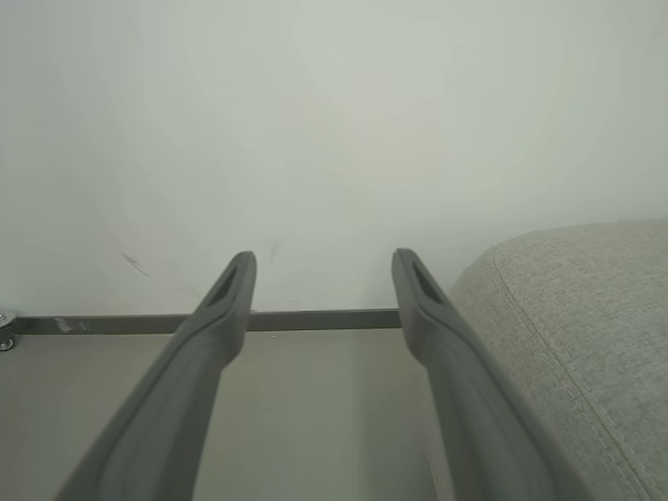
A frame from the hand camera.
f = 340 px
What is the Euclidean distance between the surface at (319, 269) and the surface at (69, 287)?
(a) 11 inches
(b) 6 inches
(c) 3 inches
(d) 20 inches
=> (d) 20 inches
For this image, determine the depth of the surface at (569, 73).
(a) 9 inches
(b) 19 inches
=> (b) 19 inches
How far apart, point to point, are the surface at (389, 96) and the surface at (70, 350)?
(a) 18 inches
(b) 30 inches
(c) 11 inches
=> (b) 30 inches
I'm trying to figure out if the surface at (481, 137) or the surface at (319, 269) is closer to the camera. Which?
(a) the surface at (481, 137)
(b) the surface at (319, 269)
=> (a) the surface at (481, 137)
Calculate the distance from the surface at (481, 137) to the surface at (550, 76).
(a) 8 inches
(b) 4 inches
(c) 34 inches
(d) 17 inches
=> (b) 4 inches
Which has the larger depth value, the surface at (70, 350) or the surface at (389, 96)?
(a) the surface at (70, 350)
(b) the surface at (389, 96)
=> (a) the surface at (70, 350)
